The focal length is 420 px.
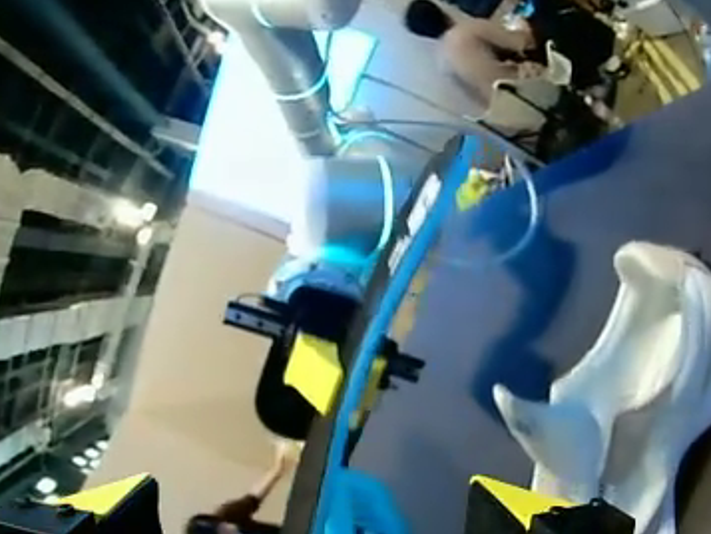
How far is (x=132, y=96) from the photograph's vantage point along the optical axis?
15.805ft

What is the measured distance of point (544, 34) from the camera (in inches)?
70.26

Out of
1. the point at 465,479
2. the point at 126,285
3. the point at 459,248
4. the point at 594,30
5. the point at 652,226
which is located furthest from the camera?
the point at 126,285

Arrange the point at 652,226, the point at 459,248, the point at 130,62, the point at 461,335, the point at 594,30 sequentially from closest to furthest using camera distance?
the point at 652,226 < the point at 461,335 < the point at 459,248 < the point at 594,30 < the point at 130,62

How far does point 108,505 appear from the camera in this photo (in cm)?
7.0

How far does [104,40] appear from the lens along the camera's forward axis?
12.658 ft

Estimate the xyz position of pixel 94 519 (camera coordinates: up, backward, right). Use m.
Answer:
(-0.051, -0.063, -0.053)

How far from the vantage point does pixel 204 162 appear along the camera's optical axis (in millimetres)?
2040

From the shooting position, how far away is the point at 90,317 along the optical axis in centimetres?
538.5

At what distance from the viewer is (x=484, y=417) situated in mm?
528

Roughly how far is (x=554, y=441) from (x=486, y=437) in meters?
0.34

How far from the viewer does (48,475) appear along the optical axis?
4590 millimetres

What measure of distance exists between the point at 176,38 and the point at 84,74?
172.1cm

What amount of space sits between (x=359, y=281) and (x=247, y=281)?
2.10 meters

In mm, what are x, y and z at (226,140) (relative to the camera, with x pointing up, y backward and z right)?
(649, -1978, -629)

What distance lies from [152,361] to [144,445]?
1.828 ft

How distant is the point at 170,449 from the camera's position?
2330mm

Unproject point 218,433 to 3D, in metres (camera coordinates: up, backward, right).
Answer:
(-1.079, -2.495, -0.894)

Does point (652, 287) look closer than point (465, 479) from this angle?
Yes

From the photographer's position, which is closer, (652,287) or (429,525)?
(652,287)

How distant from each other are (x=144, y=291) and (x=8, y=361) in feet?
8.19

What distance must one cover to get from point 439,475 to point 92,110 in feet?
17.81

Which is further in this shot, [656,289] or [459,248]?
[459,248]
